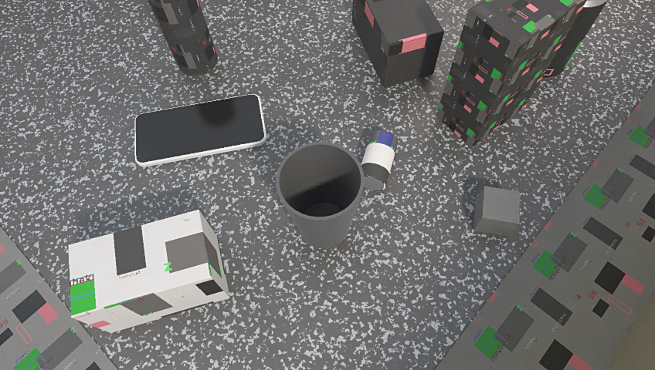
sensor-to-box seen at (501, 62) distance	43.0cm
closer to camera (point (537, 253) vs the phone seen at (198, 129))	the phone seen at (198, 129)
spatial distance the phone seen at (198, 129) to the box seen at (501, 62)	34.6cm
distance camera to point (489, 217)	47.2cm
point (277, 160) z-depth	55.2cm
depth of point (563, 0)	42.6cm
